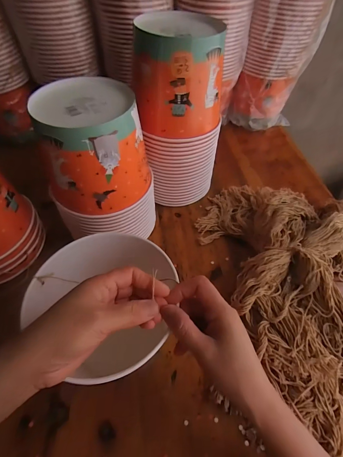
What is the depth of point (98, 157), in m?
0.334
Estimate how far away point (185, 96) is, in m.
0.395
